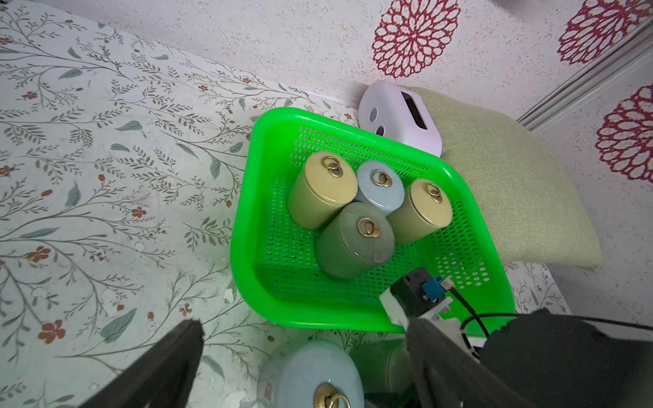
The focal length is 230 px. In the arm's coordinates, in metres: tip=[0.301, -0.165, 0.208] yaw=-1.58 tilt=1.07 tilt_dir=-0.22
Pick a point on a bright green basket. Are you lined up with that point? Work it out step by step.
Bright green basket: at (286, 289)
Where the gripper would land if lowered straight down: (244, 346)
Error right in the picture ≈ 0.043 m
Error up in the picture ≈ 0.059 m
Picture right, in the arm's axes = (cos(yaw), sin(yaw)) = (cos(-1.58), sin(-1.58)) = (-0.009, -1.000)
Picture up, in the arm's axes = (-sin(yaw), cos(yaw)) = (1.000, -0.009)
Move = error right · picture right + error up · picture up = 0.043 · (-0.009, -1.000) + 0.059 · (1.000, -0.009) = (0.059, -0.044) m
Goal = tip + move = (0.301, -0.165) + (0.059, -0.044) = (0.360, -0.209) m
Distance to move = √(0.059² + (-0.044)²) = 0.074 m
Lined up (within 0.02 m)? 0.074 ≥ 0.02, so no
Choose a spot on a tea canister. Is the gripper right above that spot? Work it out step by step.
Tea canister: at (325, 187)
Where the gripper would land if lowered straight down: (244, 346)
Error right in the picture ≈ 0.062 m
Error up in the picture ≈ 0.158 m
Picture right, in the arm's axes = (cos(yaw), sin(yaw)) = (cos(-1.58), sin(-1.58)) = (-0.009, -1.000)
Picture up, in the arm's axes = (-sin(yaw), cos(yaw)) = (1.000, -0.009)
Move = error right · picture right + error up · picture up = 0.062 · (-0.009, -1.000) + 0.158 · (1.000, -0.009) = (0.157, -0.063) m
Goal = tip + move = (0.301, -0.165) + (0.157, -0.063) = (0.458, -0.228) m
Distance to move = √(0.157² + (-0.063)²) = 0.169 m
Lined up (within 0.02 m)? 0.169 ≥ 0.02, so no
